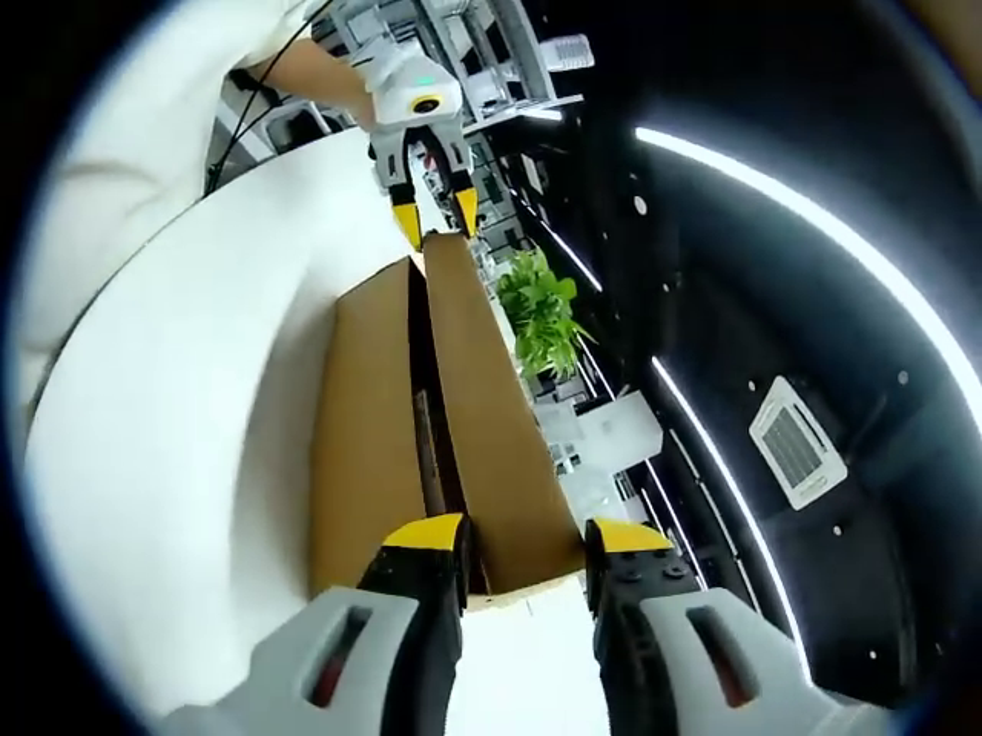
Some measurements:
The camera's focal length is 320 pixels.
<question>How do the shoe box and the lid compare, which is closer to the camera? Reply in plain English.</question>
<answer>Looking at the shoe box and the lid, the camera sits closer to the lid.</answer>
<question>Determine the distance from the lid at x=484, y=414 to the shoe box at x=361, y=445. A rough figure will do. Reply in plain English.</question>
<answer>The Euclidean distance from the lid to the shoe box measures 8 centimetres.</answer>
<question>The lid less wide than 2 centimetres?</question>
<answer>no</answer>
